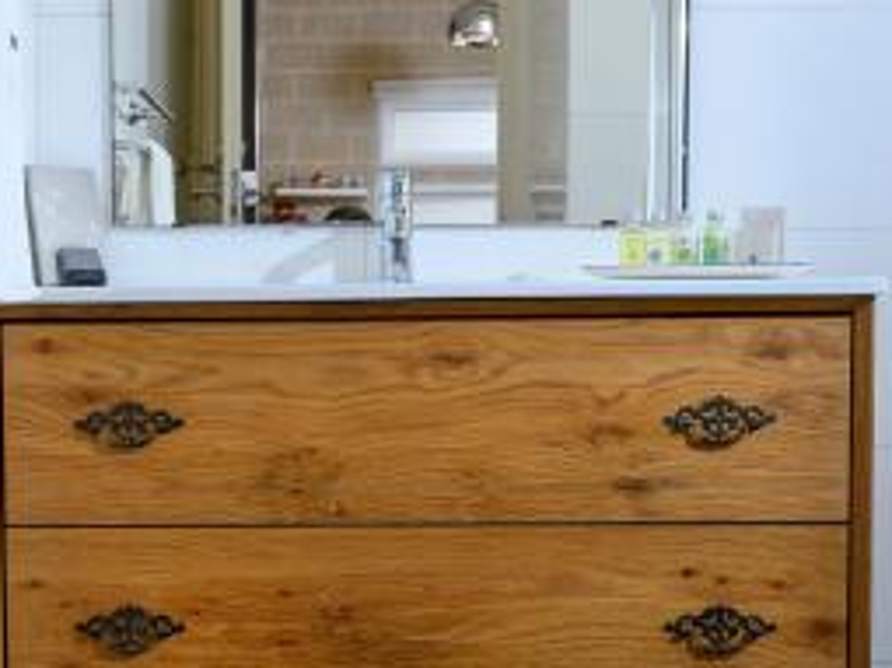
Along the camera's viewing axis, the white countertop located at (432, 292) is 86.9 inches out.
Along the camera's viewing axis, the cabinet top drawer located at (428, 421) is 87.4 inches out.
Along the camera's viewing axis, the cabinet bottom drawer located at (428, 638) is 87.8 inches out.
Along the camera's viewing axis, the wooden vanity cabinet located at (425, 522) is 87.7 inches out.
